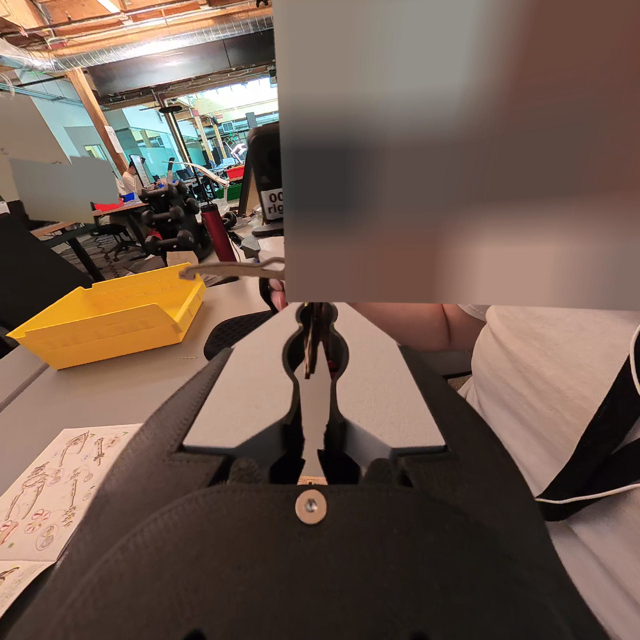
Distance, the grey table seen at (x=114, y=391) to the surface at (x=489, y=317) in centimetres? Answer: 57.5
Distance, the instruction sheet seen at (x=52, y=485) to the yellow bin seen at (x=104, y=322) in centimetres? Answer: 26.6
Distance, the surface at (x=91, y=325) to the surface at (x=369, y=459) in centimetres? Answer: 60.7
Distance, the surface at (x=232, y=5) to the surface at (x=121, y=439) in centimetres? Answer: 635.5
